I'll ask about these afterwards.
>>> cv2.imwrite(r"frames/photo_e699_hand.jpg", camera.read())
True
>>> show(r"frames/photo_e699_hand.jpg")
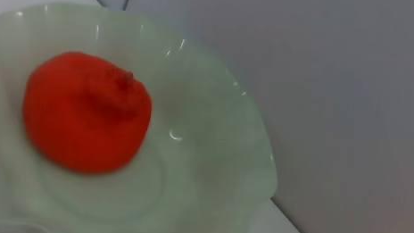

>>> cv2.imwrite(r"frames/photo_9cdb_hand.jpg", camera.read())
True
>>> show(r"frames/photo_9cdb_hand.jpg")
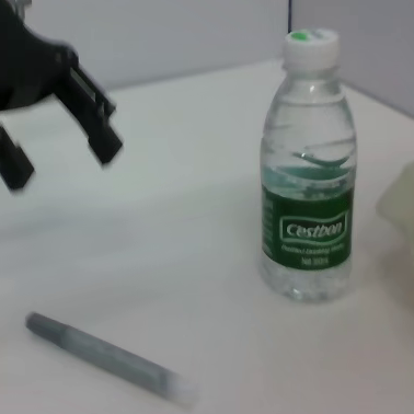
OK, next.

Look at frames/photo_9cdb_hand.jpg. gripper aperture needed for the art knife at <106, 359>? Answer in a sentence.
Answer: I'd put it at 17mm.
